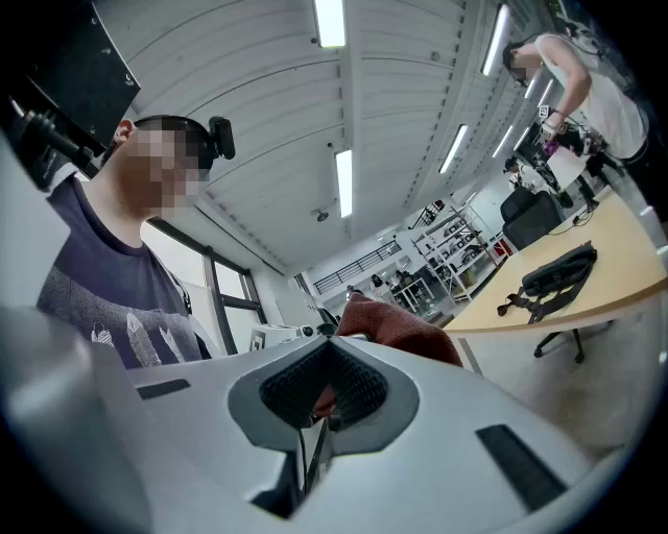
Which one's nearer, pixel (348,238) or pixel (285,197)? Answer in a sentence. From the camera's viewpoint, the closer of pixel (348,238) and pixel (285,197) is pixel (285,197).
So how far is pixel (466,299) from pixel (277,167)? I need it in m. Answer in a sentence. Going straight from pixel (466,299) to pixel (277,167) covers 4.37 m.
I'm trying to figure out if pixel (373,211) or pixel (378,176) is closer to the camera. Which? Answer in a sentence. Looking at pixel (373,211) and pixel (378,176), what sits nearer the lens is pixel (378,176).
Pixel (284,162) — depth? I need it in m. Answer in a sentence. In camera coordinates, pixel (284,162) has a depth of 1.71 m.
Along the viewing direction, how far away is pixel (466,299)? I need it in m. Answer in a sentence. Seen from the camera, pixel (466,299) lies at a depth of 2.88 m.
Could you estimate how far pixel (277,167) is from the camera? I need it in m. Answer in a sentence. The range from the camera to pixel (277,167) is 1.72 m.
